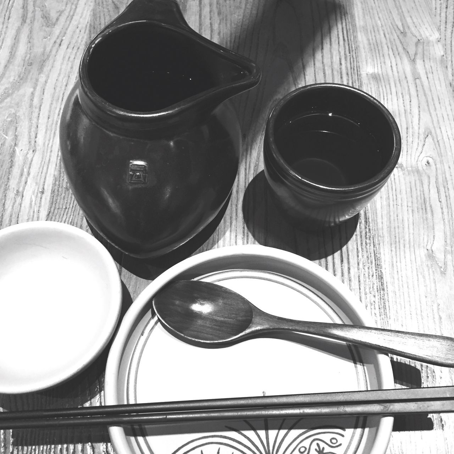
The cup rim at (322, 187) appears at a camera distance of 33.8 centimeters.
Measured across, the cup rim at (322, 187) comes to 7.2 centimeters.
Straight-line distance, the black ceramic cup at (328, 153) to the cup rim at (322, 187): 6.3 centimeters.
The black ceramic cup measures 7.7 centimeters across.
